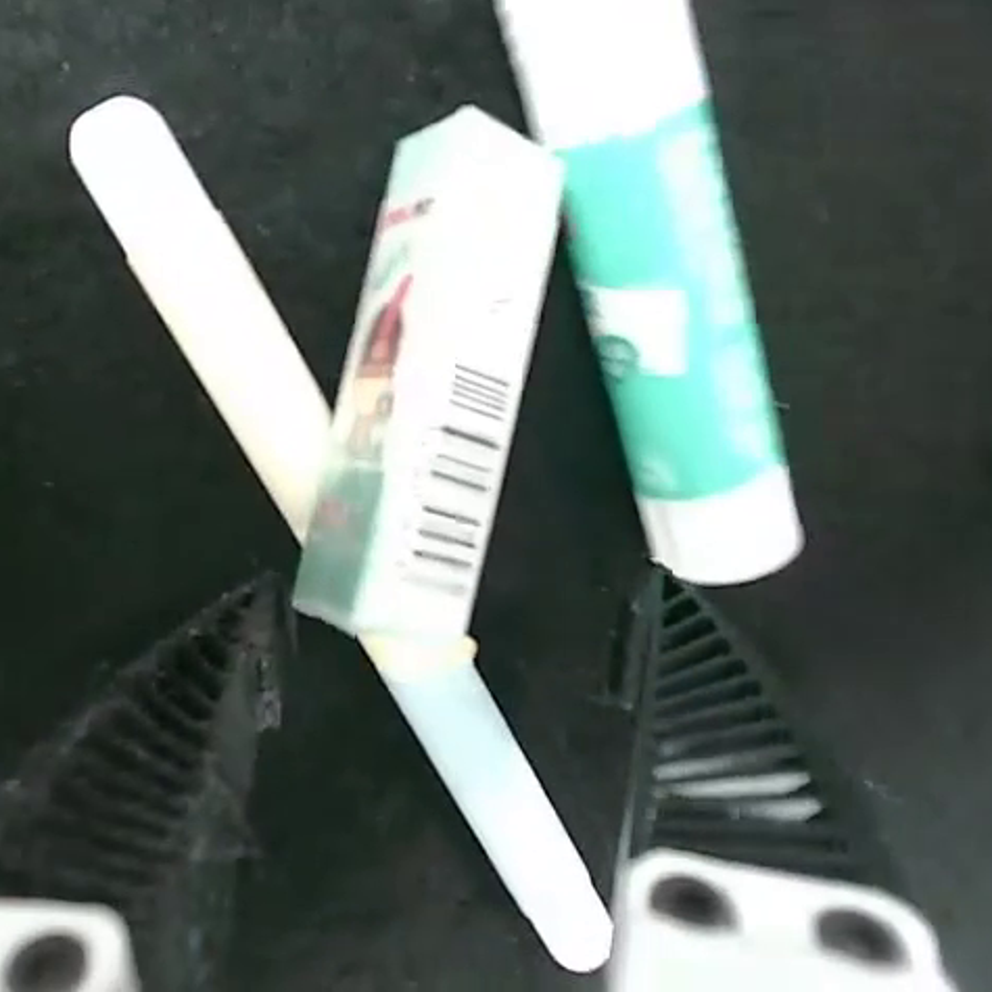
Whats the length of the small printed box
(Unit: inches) I'd put the small printed box at 2.3 in.
